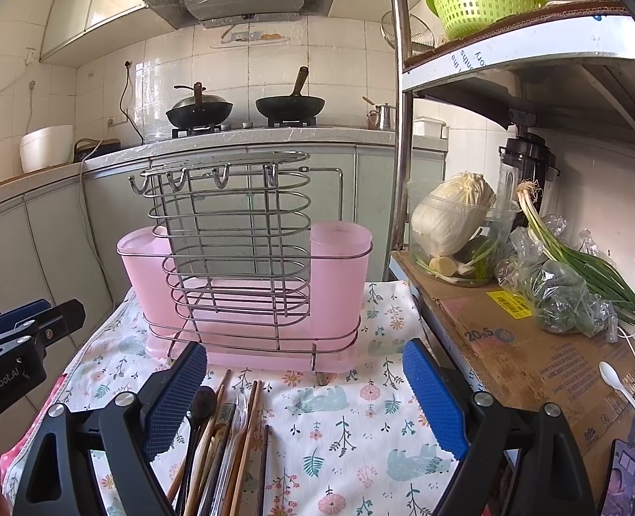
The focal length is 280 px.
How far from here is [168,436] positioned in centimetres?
6.7

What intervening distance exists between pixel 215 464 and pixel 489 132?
1.006 meters

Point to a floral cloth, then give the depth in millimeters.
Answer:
[348, 446], 217 millimeters

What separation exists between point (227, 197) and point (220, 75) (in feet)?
2.806

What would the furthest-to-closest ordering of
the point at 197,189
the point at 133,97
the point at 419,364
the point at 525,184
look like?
1. the point at 133,97
2. the point at 197,189
3. the point at 525,184
4. the point at 419,364

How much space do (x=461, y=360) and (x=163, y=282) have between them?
0.377 meters

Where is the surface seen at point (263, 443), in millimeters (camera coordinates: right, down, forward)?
(-50, 175, 213)

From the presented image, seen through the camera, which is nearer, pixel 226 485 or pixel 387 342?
pixel 226 485

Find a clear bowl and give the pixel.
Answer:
(455, 227)

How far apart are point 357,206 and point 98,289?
1.216 metres

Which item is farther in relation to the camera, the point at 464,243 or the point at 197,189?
the point at 197,189

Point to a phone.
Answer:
(620,481)

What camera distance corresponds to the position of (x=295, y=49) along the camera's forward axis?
1.197 meters

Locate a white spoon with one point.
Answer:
[609, 374]

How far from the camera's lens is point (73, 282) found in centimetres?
79.0

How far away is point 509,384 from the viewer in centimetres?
22.9

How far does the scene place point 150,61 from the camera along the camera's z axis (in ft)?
3.558

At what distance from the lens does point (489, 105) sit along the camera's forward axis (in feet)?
1.509

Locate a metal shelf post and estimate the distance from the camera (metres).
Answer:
(406,151), 0.511 metres

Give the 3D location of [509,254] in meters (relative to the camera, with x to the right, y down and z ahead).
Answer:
(0.346, -0.009, 0.409)

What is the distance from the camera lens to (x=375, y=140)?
3.038ft

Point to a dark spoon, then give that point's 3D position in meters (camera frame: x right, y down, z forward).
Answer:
(203, 402), at (-0.115, 0.147, 0.234)

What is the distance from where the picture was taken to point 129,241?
0.255 meters
